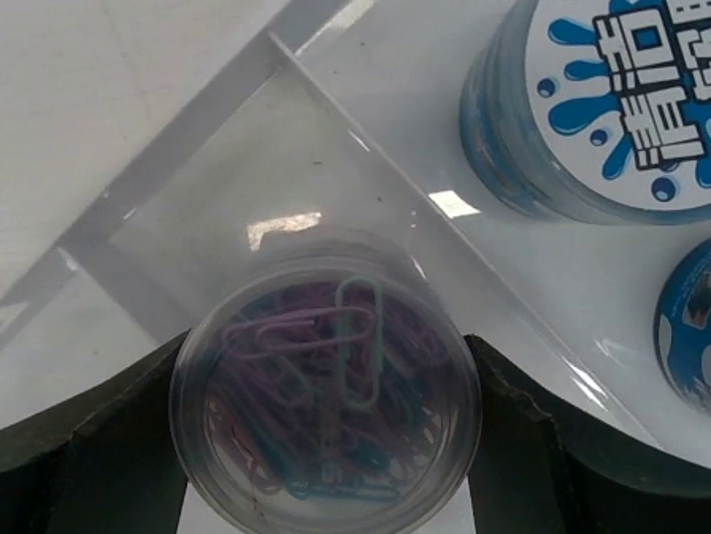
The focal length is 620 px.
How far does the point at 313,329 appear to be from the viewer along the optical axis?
0.114 metres

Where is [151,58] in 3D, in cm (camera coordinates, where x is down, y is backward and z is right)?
(-6.6, -19.7, -6.4)

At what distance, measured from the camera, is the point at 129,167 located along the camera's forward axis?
18.9 centimetres

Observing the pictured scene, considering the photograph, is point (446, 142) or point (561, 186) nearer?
point (561, 186)

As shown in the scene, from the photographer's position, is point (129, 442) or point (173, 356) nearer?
point (129, 442)

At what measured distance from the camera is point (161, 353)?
13.0cm

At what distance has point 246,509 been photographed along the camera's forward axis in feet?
0.378

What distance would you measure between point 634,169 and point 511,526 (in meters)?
0.074

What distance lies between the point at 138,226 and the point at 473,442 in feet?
0.420

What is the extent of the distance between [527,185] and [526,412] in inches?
2.67

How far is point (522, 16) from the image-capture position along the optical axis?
4.94 inches

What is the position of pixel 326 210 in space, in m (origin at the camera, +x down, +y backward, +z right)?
(-0.018, -0.196, -0.009)

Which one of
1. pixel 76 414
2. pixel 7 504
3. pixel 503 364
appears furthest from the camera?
pixel 503 364

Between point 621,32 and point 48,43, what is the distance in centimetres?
16.9

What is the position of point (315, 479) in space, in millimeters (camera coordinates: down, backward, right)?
(39, -114, -7)

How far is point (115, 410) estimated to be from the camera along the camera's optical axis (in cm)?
9.6

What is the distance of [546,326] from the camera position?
0.197 meters

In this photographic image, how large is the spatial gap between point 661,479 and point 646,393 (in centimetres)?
14.7

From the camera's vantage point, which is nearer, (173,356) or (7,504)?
(7,504)

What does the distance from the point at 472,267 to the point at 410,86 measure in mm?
59

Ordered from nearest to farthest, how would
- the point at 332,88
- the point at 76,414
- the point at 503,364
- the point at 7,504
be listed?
the point at 7,504
the point at 76,414
the point at 503,364
the point at 332,88

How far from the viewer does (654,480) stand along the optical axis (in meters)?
0.066

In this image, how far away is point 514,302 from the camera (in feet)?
0.650
